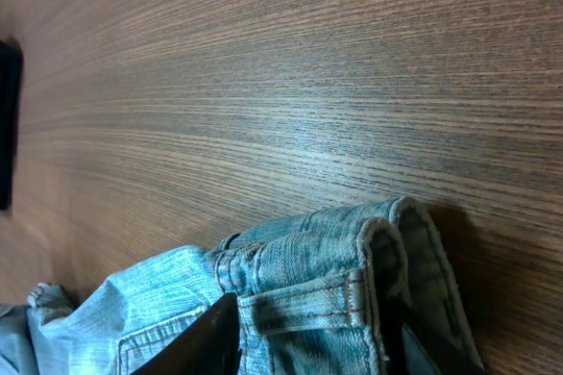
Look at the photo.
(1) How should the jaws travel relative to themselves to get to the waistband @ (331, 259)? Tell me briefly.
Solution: 4mm right, 20mm up and 3mm back to reach the waistband @ (331, 259).
